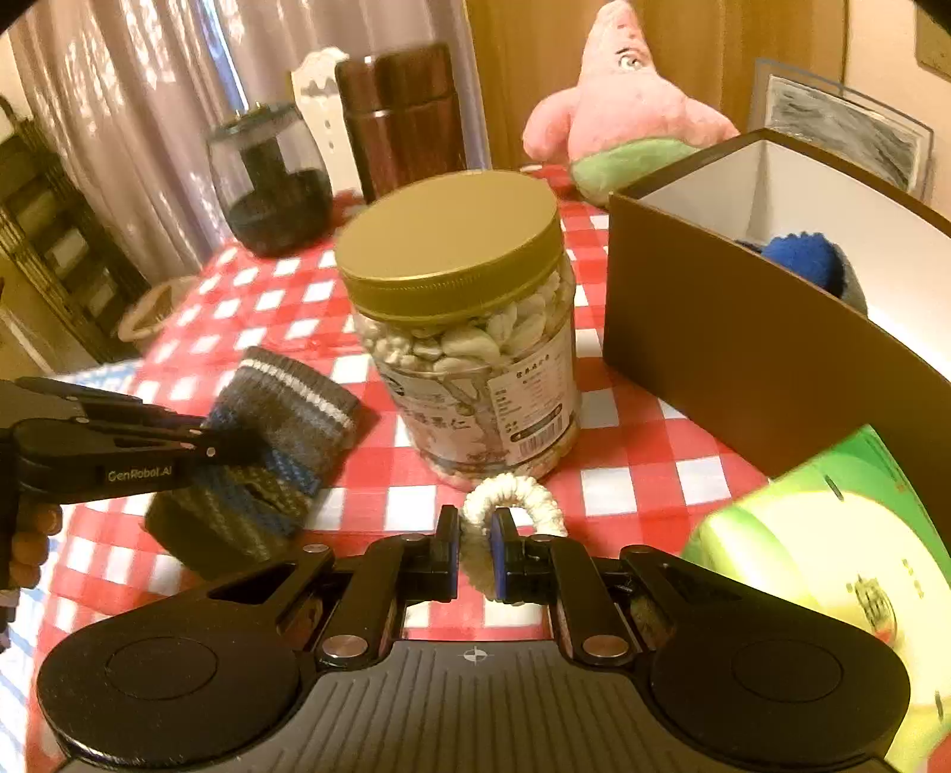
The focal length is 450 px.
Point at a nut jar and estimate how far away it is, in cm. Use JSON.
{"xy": [457, 272], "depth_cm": 13.9}
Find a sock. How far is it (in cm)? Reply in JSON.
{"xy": [236, 519], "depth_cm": 21.4}
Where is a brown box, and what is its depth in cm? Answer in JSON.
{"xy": [767, 361], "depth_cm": 17.0}
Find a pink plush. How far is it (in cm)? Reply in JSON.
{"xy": [619, 103], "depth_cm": 31.4}
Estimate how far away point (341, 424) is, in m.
0.251
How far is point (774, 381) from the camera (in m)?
0.172
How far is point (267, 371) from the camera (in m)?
0.241
